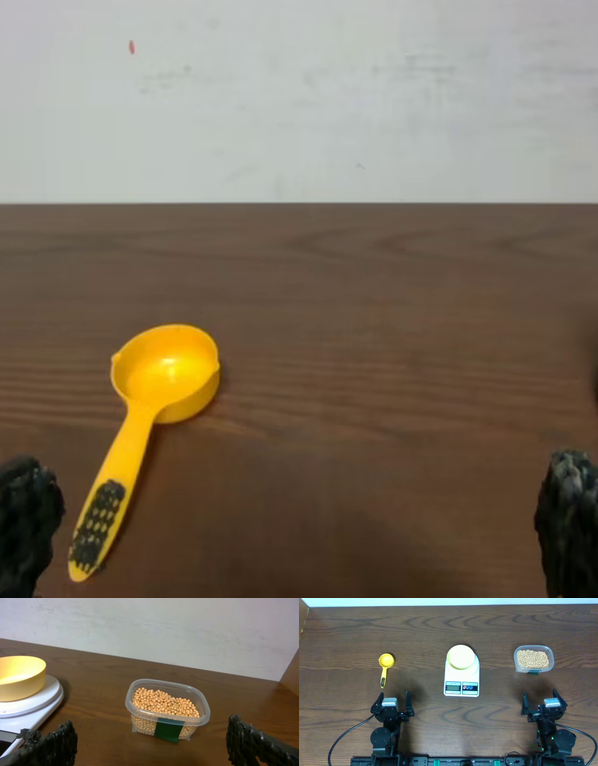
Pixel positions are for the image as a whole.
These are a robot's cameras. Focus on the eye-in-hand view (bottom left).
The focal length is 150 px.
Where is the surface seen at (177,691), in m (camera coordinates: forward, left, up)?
(0.348, -0.068, -0.023)

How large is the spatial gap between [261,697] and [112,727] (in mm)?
502

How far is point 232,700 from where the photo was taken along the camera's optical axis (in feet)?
1.53

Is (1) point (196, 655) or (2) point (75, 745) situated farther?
(1) point (196, 655)

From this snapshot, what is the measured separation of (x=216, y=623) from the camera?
0.55 m

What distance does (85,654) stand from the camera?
0.60m

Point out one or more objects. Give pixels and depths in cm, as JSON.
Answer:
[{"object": "green label", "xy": [169, 730], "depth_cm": 27.4}]

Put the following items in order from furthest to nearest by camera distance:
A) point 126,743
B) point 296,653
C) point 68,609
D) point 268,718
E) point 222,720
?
1. point 296,653
2. point 68,609
3. point 268,718
4. point 222,720
5. point 126,743

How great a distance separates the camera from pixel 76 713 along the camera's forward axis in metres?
0.33

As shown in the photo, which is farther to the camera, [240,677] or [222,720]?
[240,677]

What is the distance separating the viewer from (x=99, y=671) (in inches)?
19.54

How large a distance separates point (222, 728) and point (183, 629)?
372 mm

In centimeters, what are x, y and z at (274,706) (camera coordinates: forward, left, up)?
(47.0, -39.4, -8.1)

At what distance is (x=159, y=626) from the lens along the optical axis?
558 millimetres

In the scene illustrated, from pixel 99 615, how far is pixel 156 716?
460 millimetres

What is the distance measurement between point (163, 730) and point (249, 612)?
0.53 metres

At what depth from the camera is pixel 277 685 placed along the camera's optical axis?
0.61 metres

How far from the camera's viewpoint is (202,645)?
58.7 cm
